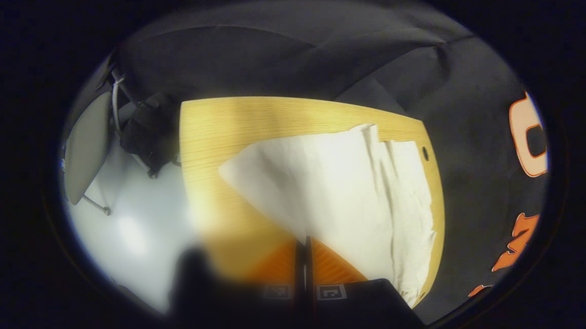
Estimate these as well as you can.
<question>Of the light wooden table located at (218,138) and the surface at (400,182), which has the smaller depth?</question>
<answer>The light wooden table located at (218,138)</answer>
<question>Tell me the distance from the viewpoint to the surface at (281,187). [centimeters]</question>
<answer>About 16.3 centimeters</answer>
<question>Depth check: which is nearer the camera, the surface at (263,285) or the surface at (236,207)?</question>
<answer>The surface at (263,285)</answer>
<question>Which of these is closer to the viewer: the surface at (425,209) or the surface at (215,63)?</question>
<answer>The surface at (425,209)</answer>
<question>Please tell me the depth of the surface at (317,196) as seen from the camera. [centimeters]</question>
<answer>About 17.8 centimeters</answer>
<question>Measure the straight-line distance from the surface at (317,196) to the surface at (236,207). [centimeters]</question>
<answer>About 8.8 centimeters</answer>
